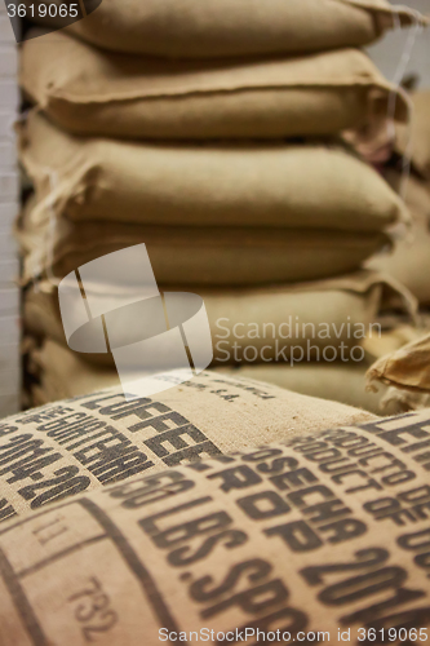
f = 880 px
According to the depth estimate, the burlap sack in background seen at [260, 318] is 1.67 metres from the camera.
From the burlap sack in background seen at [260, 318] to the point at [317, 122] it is 0.38 metres.
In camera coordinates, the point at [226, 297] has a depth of 1.68 metres.
